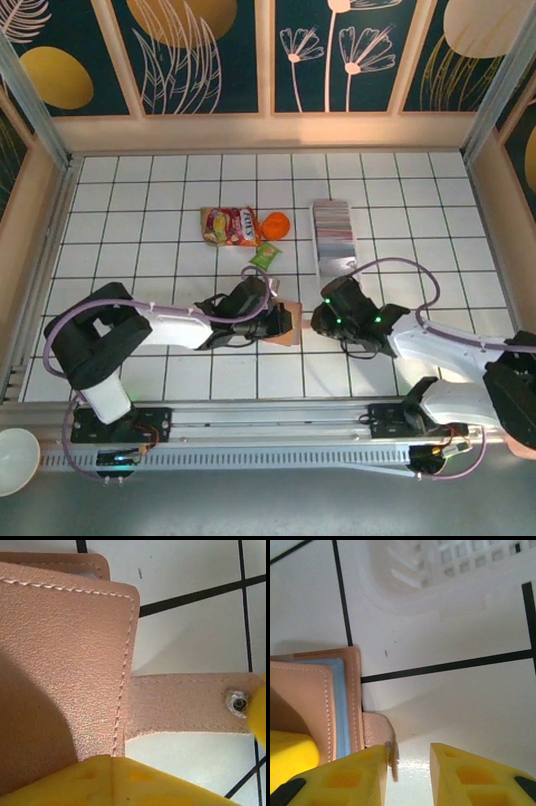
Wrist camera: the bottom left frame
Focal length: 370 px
Query: Can you see whether the spot at pixel (201,790) or the spot at pixel (251,684) is farther from the camera?
Result: The spot at pixel (251,684)
Query: closer to camera: the spot at pixel (66,789) or the spot at pixel (170,637)?
Result: The spot at pixel (66,789)
Query: Pick the farther one: the spot at pixel (249,609) or the spot at pixel (75,695).
Result: The spot at pixel (249,609)
Query: Compute the depth of the spot at pixel (190,574) in camera coordinates.
Result: 14.9 cm
Query: Checking: how far is the spot at pixel (201,790) from the spot at pixel (190,574)?
Result: 9.7 cm
